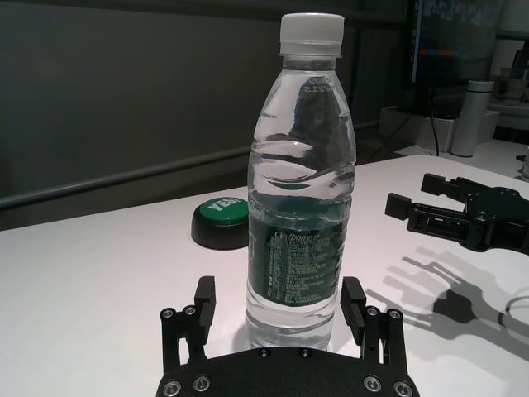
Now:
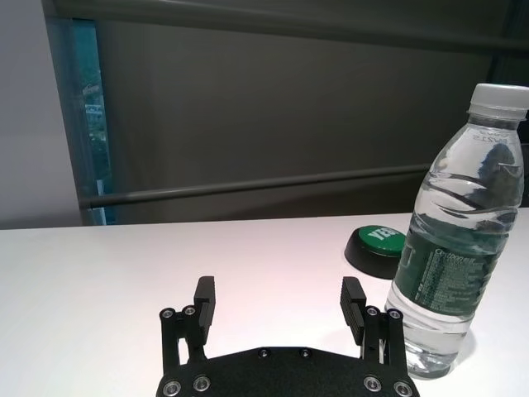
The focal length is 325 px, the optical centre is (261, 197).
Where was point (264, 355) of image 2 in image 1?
on the gripper
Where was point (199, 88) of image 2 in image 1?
[66, 72]
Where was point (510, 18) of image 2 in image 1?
out of view
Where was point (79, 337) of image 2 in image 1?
out of view
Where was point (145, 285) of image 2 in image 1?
out of view
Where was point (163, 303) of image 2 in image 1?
out of view
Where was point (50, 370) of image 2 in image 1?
out of view
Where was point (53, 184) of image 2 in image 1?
out of view
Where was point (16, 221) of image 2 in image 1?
out of view
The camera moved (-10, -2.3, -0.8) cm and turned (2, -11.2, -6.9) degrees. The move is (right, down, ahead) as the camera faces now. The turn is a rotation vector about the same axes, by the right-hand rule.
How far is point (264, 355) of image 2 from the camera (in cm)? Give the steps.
Same point in image 1: it moves with the camera, so can't triangulate
Depth ≈ 10.9 cm
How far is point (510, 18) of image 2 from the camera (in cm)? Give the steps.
Same point in image 1: out of view, so can't triangulate
Depth ≈ 100.8 cm
